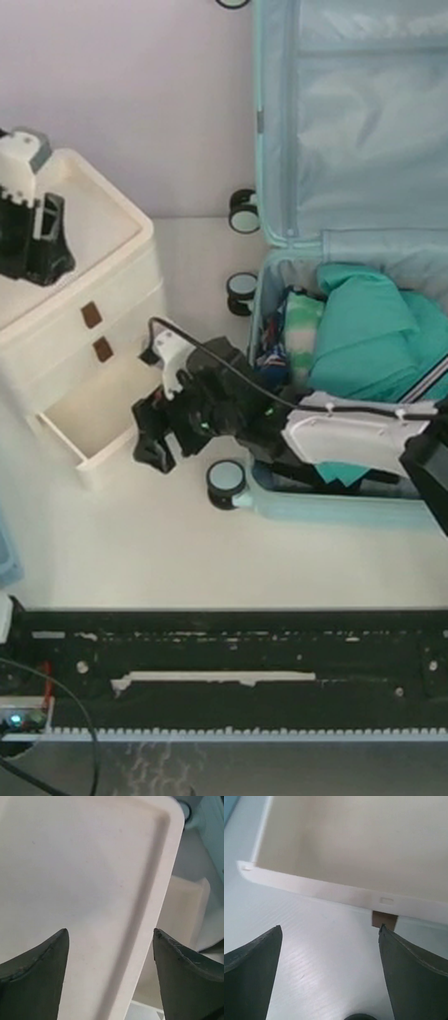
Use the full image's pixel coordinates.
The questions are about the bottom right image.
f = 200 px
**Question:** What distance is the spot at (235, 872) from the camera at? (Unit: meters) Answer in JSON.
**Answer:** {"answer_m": 0.272}

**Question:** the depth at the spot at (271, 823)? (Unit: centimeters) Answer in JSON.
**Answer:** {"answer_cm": 18.5}

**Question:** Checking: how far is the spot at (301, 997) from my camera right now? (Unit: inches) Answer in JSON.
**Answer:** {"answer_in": 8.9}

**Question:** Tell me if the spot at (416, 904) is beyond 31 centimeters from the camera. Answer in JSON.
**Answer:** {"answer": false}

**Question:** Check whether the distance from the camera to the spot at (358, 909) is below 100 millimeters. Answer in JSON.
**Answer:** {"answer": false}

